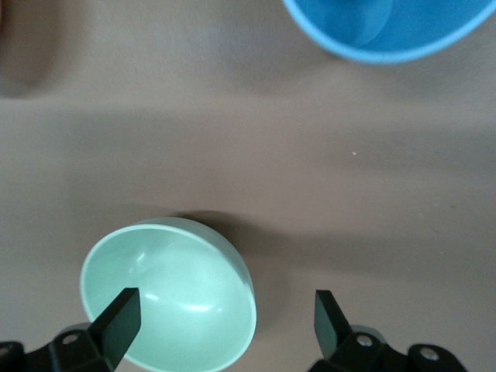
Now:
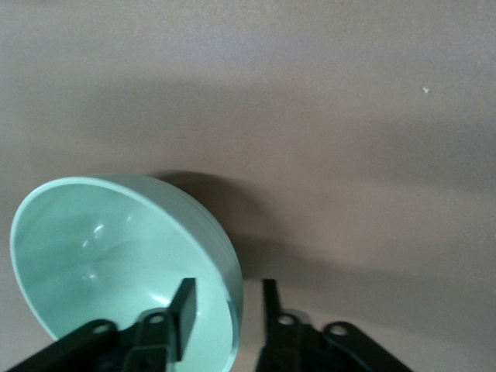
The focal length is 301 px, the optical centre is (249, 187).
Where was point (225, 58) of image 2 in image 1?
[228, 136]
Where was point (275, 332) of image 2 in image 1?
on the gripper
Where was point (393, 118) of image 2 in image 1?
[337, 170]
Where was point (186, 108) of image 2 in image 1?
[201, 168]
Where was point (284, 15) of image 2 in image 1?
[266, 111]
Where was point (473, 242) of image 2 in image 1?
[392, 240]
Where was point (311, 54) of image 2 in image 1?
[284, 134]
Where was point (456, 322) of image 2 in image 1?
[390, 293]
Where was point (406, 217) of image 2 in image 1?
[351, 229]
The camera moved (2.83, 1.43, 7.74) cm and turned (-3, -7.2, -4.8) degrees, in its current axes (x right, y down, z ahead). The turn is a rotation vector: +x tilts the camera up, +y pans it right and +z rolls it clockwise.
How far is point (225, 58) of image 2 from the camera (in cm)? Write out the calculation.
Same point in image 1: (228, 136)
Lens distortion: small
With the camera's turn undone = (228, 136) rotated by (3, 7.2, 4.8) degrees = (271, 120)
Parallax in y = 120 - 58 = 62 px
Pixels from centre = 120 - 187 = -67 px
Depth = (focal length * move down - pixels from centre * move ahead) / parallax = (301 * 1.43 - (-67) * 7.74) / 62 = (430.43 - (-518.58)) / 62 = 949.01 / 62 = 15.3 cm
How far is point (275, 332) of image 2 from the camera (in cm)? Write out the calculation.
Same point in image 1: it moves with the camera, so can't triangulate
Depth ~ 10.9 cm
